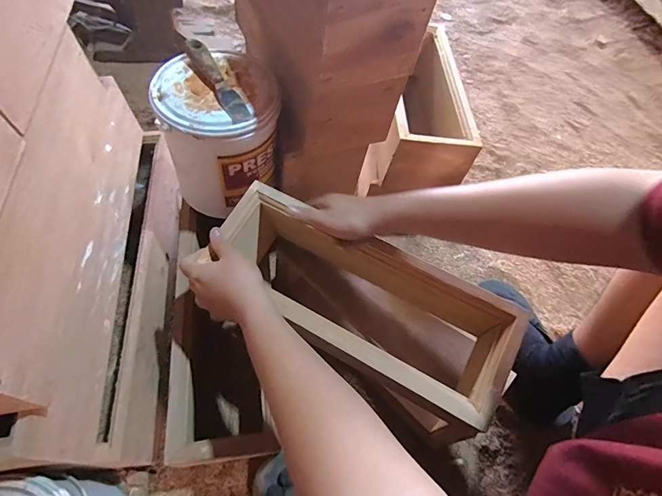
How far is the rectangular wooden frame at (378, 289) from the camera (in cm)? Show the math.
Opposite edges: (223, 227), (510, 365)
Physical size ≈ 43.8 cm
Apparent size = √((510 − 223)² + (365 − 227)²) = 318 px
Focal length ≈ 380 px
Depth = focal length × physical size / apparent size = 380 × 43.8 / 318 = 52.3 cm
